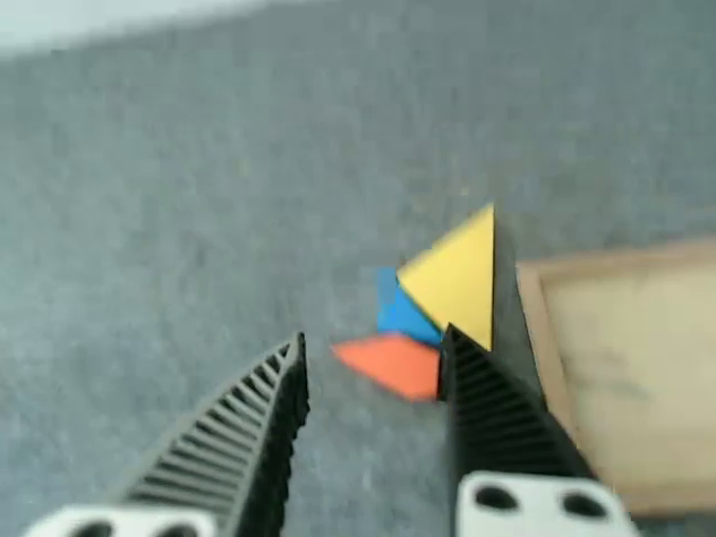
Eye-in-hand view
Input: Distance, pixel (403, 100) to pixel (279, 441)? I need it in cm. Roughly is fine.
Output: Roughly 24 cm.
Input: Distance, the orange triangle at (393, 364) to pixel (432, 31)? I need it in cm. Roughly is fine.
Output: Roughly 20 cm.
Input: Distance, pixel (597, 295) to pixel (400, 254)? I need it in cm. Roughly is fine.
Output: Roughly 9 cm.
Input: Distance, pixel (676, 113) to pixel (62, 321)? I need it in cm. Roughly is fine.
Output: Roughly 34 cm.
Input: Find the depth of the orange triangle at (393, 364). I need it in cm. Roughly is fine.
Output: Roughly 23 cm from the viewpoint.
